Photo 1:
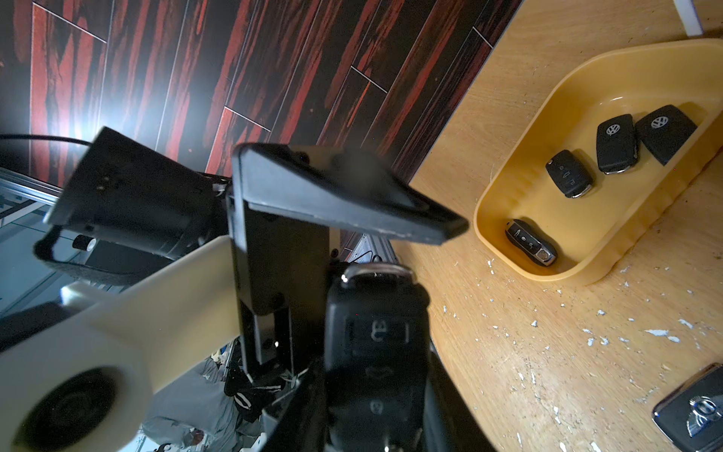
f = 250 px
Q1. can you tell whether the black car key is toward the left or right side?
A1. right

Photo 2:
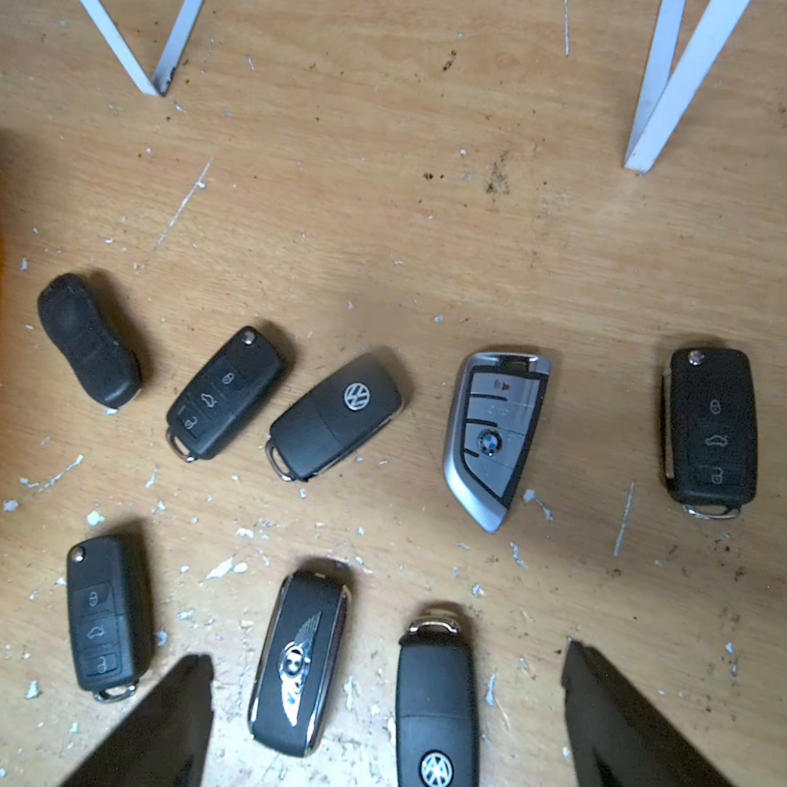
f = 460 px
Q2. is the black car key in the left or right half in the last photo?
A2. left

